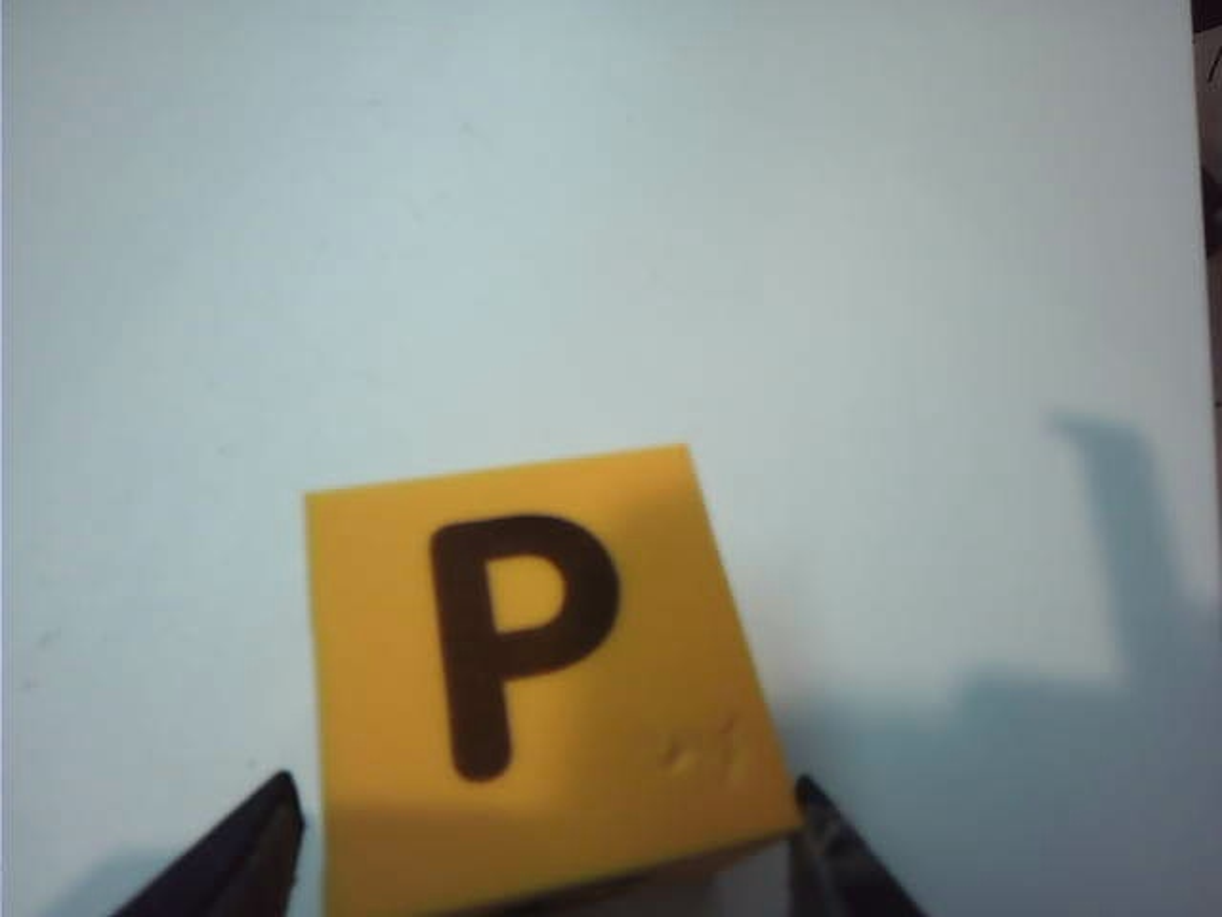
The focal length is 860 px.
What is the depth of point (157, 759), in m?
0.136
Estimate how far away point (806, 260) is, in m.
0.206
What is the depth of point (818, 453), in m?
0.178
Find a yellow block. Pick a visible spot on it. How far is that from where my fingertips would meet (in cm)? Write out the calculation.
Where the fingertips would meet: pixel (542, 808), depth ≈ 9.5 cm
Yellow block: pixel (545, 715), depth ≈ 9.5 cm
Ahead = object depth − fingertip depth = 9.5 − 9.5 = 0.0 cm
Right of the fingertips ≈ 0.0 cm
Down from the fingertips ≈ -1.0 cm
Distance = √(ahead² + right² + down²) = √(0.0² + 0.0² + (-1.0)²) = 1.0 cm
